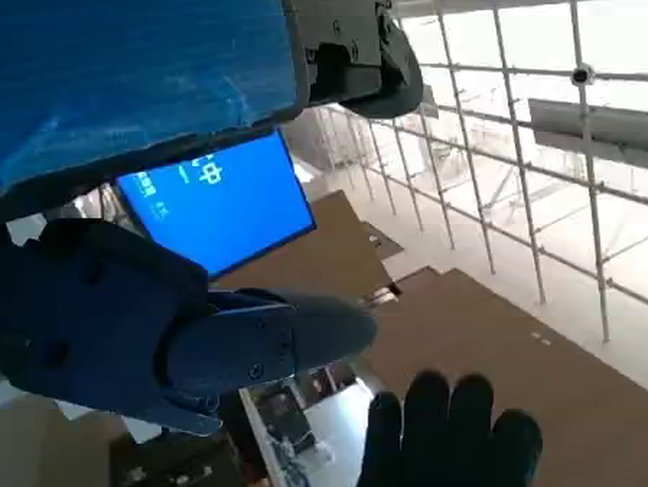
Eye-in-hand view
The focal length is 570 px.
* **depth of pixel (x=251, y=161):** 1.10 metres
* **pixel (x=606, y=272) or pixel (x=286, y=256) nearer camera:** Pixel (x=286, y=256)
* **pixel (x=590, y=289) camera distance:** 3.33 metres
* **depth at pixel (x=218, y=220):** 1.12 metres
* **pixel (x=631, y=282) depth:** 3.12 metres
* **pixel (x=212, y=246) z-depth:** 1.13 metres
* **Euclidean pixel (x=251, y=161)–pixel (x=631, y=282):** 2.75 metres
